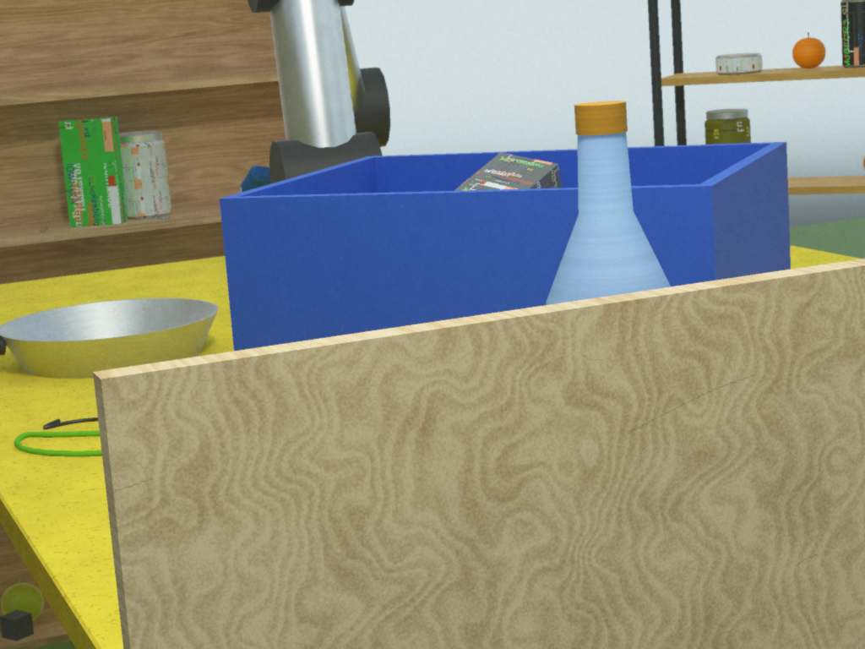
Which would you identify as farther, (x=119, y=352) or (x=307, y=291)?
(x=119, y=352)

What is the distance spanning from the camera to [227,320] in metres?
2.095

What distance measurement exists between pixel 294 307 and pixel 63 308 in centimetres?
68.1

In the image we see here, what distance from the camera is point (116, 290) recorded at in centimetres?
238.5

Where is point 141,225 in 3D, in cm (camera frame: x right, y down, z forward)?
(-48.1, -16.4, 288.0)

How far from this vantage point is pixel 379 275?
4.466 feet

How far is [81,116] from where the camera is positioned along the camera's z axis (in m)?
3.007

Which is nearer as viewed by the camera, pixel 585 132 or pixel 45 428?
pixel 585 132

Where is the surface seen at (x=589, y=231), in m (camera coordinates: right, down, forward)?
(0.090, -0.053, 1.006)

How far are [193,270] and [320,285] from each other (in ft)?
3.798

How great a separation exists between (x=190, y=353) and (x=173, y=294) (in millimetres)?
456

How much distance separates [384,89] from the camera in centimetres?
202.9

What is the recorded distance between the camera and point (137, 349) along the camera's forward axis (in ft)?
5.939

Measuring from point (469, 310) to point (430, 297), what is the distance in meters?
0.033

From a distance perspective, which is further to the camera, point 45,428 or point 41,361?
point 41,361

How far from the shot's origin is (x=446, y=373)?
36.58 inches

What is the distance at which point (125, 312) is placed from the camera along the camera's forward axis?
2.016 metres

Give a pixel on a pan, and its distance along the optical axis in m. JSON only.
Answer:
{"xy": [107, 325], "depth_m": 2.009}
